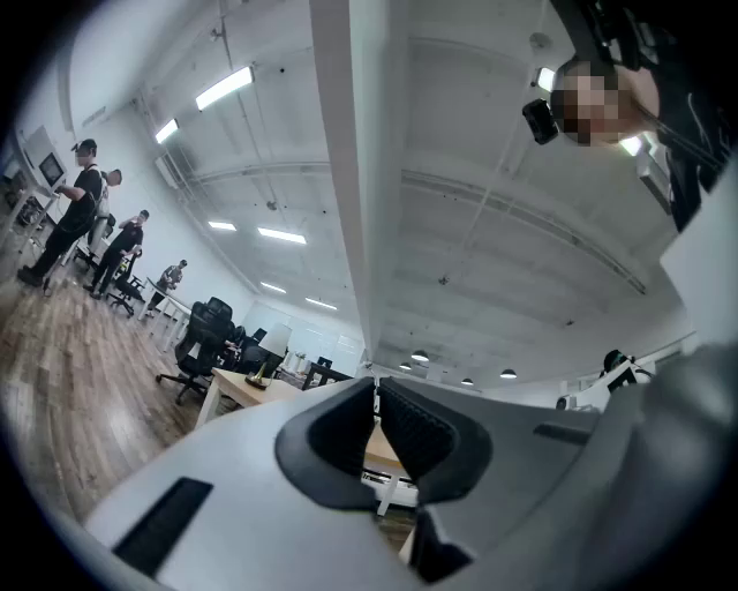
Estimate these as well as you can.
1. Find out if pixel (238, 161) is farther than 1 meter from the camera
Yes.
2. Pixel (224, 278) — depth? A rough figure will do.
5.0 meters.
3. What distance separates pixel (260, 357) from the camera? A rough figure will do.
1.8 meters.
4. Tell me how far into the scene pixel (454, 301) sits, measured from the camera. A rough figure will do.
4.3 meters.
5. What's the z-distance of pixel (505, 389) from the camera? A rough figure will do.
5.7 meters.
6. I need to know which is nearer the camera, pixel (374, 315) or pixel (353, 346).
Pixel (374, 315).
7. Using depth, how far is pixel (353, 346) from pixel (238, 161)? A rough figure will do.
6.3 meters.
